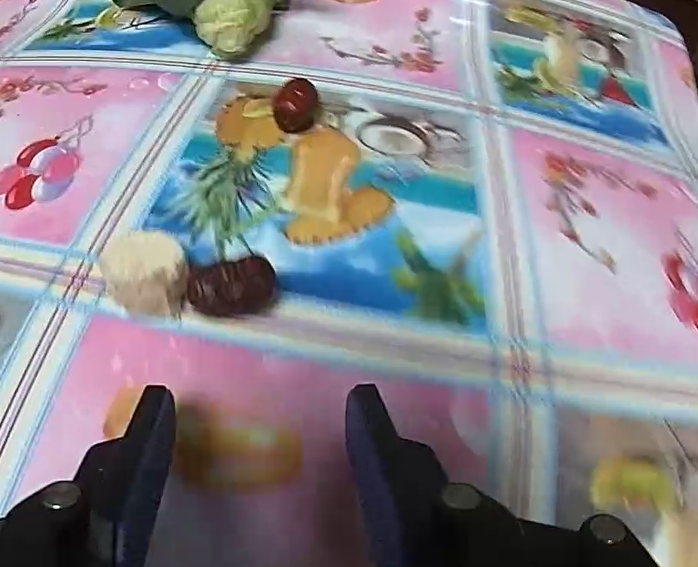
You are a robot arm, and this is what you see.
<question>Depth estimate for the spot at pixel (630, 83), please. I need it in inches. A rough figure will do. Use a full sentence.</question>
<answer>The depth of the spot at pixel (630, 83) is 11 in.</answer>
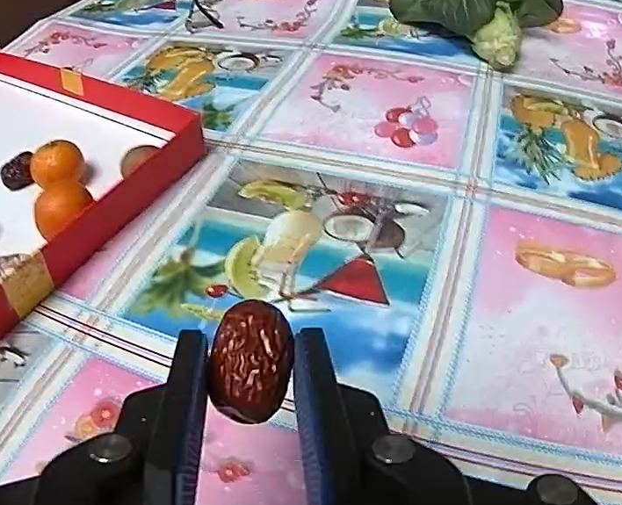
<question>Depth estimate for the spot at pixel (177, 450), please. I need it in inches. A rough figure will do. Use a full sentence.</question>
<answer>The depth of the spot at pixel (177, 450) is 3 in.</answer>
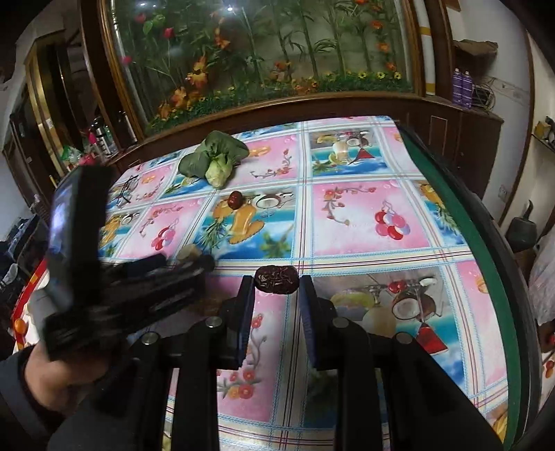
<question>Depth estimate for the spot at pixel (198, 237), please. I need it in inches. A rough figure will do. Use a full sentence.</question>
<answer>The depth of the spot at pixel (198, 237) is 10 in.</answer>
